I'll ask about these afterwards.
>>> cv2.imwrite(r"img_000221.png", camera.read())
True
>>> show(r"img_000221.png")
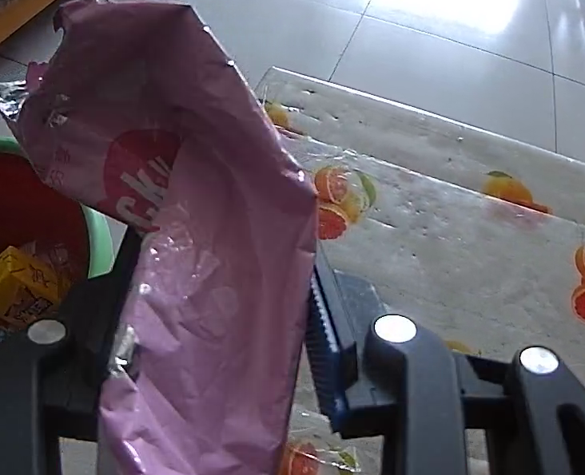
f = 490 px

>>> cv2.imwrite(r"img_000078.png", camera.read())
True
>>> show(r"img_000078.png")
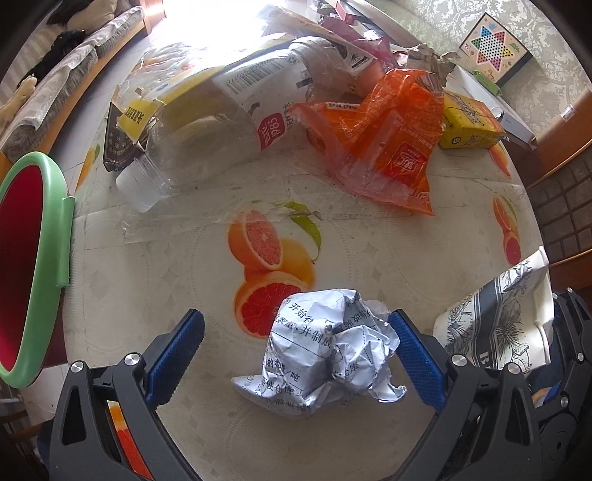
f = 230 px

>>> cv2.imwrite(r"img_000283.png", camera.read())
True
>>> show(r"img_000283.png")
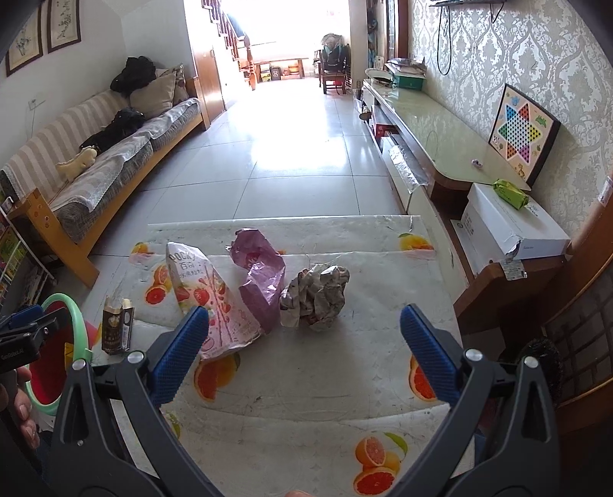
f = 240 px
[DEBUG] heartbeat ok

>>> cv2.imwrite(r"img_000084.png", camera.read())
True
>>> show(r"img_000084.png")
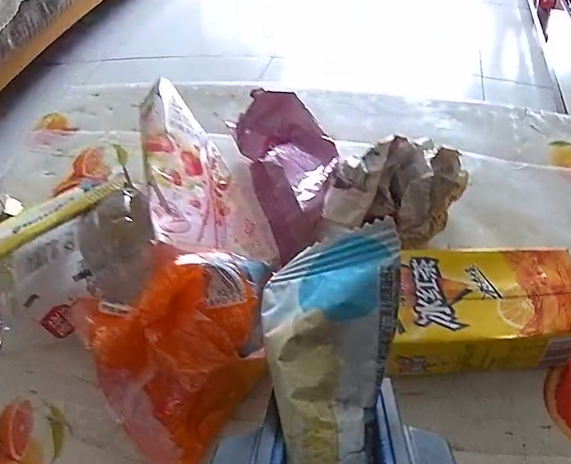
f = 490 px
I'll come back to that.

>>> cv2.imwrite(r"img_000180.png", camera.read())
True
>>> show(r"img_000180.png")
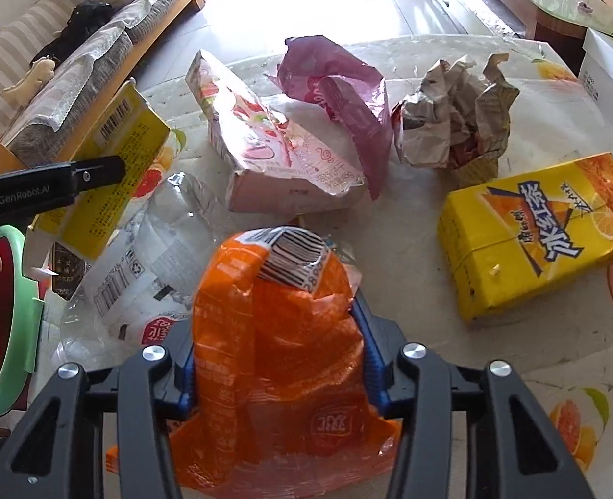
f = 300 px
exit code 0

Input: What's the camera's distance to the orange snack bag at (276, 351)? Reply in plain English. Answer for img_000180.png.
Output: The orange snack bag at (276, 351) has a depth from the camera of 8.8 cm.
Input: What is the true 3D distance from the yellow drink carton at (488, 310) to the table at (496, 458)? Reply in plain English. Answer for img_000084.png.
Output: The real-world distance between the yellow drink carton at (488, 310) and the table at (496, 458) is approximately 7.4 cm.
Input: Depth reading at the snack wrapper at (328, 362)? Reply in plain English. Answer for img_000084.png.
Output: The z-distance from the camera to the snack wrapper at (328, 362) is 10.0 cm.
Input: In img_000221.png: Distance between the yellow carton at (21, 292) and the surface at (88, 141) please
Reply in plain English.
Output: The surface at (88, 141) lies at a distance from the yellow carton at (21, 292) of about 31.4 cm.
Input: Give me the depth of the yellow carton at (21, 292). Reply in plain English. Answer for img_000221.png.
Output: The yellow carton at (21, 292) is at a depth of 36.0 cm.
